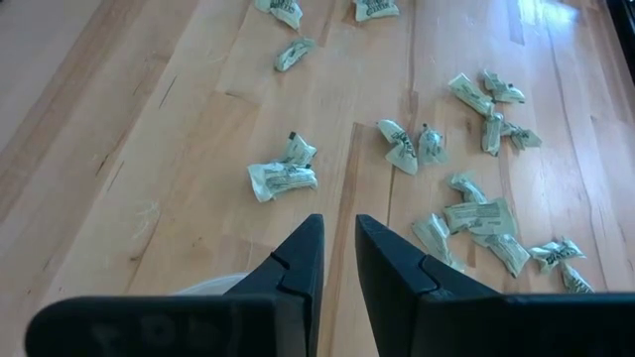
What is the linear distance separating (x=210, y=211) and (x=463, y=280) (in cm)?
21.0

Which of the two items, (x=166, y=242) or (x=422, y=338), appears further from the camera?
(x=166, y=242)

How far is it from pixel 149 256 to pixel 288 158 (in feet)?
0.410

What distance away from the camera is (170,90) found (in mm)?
275

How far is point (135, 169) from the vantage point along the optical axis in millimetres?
242

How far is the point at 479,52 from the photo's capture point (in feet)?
1.321

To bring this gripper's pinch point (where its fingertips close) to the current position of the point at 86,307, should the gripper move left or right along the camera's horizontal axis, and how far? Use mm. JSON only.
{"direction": "left", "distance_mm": 35}

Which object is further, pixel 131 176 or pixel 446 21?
pixel 446 21

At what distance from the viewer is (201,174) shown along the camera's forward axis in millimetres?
254

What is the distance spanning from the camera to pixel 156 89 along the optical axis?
0.894 feet

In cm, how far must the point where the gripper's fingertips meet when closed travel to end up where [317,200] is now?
16.0

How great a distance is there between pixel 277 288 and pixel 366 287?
0.042 meters

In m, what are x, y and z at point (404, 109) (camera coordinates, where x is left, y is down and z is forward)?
(-0.092, -0.069, 0.333)

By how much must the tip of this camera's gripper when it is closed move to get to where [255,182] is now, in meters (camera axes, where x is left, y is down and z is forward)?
(0.055, -0.014, 0.133)

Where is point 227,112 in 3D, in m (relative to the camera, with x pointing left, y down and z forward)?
(0.076, -0.056, 0.281)

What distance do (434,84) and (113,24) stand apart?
32.3 centimetres

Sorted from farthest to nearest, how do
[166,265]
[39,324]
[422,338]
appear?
[166,265] → [422,338] → [39,324]

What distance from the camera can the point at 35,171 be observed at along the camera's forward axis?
0.737 ft

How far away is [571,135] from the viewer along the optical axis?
382 millimetres

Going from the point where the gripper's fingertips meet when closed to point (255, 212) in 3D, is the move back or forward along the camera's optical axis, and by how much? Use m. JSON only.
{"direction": "forward", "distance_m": 0.143}

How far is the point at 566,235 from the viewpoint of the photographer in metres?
0.319

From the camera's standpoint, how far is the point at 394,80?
0.345 meters

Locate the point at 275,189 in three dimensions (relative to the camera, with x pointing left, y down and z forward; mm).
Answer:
(31, 10, 251)

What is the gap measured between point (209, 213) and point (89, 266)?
0.082 meters

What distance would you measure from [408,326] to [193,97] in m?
0.265

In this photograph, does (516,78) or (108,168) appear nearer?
(108,168)

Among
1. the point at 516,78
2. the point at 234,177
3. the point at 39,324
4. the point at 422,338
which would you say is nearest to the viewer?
the point at 39,324
